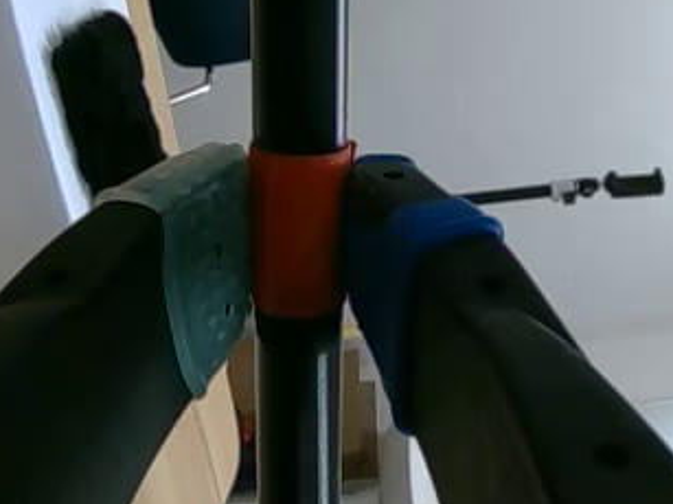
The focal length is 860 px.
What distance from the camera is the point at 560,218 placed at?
7.362 feet

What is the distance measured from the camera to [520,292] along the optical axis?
0.298 ft

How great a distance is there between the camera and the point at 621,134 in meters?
1.986

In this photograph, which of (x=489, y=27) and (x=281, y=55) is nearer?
(x=281, y=55)

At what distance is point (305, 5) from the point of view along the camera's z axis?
110 mm

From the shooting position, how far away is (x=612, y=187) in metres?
1.185

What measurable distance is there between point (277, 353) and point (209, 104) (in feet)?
5.534

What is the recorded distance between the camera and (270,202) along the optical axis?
0.121 metres

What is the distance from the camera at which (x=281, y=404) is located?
5.18 inches

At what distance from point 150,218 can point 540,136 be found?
6.489 ft

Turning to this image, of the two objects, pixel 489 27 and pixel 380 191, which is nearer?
pixel 380 191

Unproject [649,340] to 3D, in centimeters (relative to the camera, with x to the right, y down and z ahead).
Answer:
(101.5, 28.6, 276.8)

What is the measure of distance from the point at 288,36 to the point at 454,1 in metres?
1.650

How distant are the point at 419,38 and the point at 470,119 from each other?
0.894ft

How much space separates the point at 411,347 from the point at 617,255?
2.400m

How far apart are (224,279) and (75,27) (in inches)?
10.65

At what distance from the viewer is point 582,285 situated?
2498mm

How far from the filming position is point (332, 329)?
0.130 m

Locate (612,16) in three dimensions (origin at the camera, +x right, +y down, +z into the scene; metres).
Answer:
(0.568, -0.484, 1.700)

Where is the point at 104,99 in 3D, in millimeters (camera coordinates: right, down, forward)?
(-97, -64, 360)

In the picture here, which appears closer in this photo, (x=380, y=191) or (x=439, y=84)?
(x=380, y=191)
